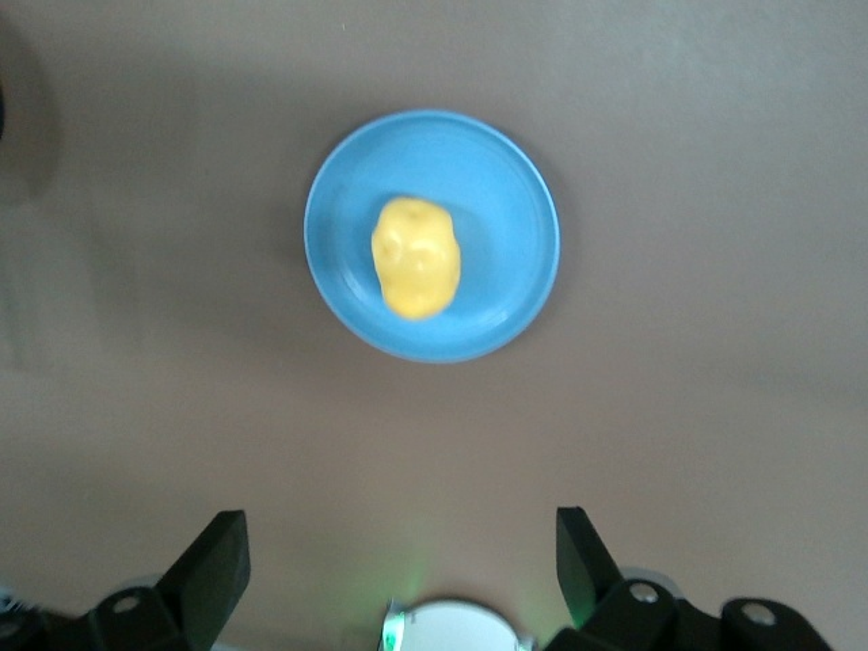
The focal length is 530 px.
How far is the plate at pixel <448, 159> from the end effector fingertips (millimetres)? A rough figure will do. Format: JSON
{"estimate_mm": 290}
